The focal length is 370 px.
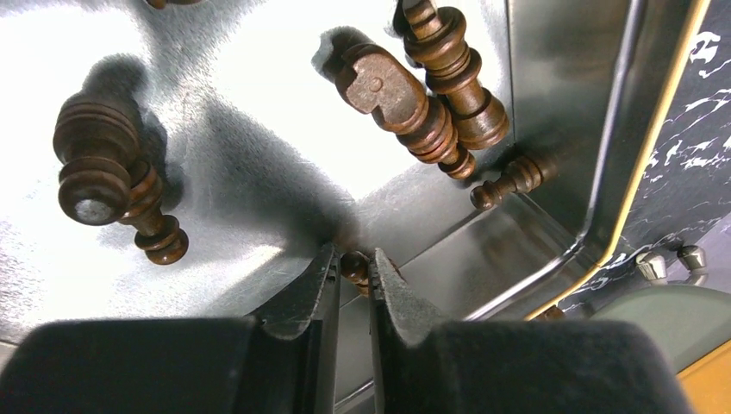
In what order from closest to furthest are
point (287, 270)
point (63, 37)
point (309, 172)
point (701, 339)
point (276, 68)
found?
point (63, 37), point (276, 68), point (309, 172), point (287, 270), point (701, 339)

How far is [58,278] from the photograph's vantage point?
0.352 ft

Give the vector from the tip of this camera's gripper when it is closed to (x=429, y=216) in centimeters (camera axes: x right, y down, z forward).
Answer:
(3.3, -1.5, 1.4)

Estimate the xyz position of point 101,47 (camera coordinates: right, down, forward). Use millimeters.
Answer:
(-53, -34, 76)

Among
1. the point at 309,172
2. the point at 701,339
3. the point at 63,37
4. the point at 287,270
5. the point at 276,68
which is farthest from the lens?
the point at 701,339

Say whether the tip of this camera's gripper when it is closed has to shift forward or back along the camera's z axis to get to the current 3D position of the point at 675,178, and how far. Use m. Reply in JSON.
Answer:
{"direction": "forward", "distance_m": 0.130}

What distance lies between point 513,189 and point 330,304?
0.096 metres

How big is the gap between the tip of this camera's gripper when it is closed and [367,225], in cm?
1.3

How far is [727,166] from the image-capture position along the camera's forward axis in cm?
31.8

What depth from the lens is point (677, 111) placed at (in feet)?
0.690

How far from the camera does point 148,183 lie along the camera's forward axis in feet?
0.281

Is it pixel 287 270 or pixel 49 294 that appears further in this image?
pixel 287 270

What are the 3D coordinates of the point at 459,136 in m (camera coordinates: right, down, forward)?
(0.033, -0.024, 0.122)

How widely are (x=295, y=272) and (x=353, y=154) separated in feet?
0.183

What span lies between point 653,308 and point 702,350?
4.5 centimetres

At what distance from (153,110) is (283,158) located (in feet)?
0.122

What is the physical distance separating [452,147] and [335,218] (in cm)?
5.1

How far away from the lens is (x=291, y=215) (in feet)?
0.429

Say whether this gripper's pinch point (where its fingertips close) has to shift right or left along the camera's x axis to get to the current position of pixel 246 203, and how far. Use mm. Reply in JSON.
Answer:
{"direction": "left", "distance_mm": 33}

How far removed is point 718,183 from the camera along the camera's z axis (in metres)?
0.337

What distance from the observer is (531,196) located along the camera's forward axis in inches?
6.40

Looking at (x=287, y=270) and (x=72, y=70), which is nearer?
(x=72, y=70)

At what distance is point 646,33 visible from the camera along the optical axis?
0.078m

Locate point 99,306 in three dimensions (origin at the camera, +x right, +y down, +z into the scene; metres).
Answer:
(-0.085, 0.031, 0.121)

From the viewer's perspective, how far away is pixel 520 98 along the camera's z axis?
0.436 ft
